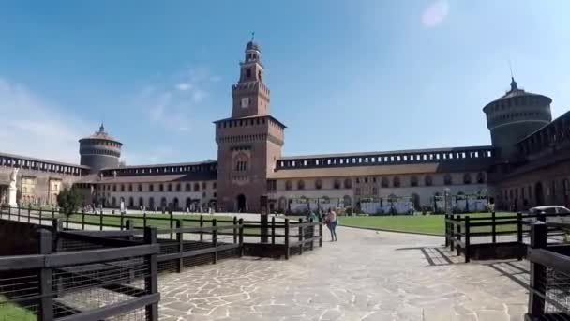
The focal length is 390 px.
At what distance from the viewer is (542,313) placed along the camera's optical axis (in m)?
3.57

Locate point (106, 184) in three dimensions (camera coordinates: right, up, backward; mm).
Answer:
(-31779, -4254, -68812)

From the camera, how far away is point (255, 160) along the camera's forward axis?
178 feet

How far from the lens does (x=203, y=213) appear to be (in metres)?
48.7

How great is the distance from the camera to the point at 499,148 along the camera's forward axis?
5172 cm

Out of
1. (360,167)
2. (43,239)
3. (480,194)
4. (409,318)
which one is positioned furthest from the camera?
(360,167)

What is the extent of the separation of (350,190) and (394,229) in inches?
1184

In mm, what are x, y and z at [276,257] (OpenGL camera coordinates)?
(-252, -2750, -10961)

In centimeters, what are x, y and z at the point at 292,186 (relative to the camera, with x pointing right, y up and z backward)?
(111, -358, -5372)

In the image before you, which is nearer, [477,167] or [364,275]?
[364,275]

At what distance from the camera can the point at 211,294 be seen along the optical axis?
651cm

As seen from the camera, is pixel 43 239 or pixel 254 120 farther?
pixel 254 120

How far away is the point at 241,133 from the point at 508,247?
4686 centimetres

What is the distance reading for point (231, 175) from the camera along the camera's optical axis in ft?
182

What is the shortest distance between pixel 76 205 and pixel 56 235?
876 inches

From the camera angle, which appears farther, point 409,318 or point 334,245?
point 334,245

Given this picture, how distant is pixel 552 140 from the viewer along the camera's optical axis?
4019 cm

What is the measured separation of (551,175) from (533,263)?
1419 inches

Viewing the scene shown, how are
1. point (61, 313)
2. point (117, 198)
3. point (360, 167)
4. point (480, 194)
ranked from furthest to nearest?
point (117, 198), point (360, 167), point (480, 194), point (61, 313)

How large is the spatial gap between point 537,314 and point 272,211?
163 feet

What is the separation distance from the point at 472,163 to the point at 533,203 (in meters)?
12.9

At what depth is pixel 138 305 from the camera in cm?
344

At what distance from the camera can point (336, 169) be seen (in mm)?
53844
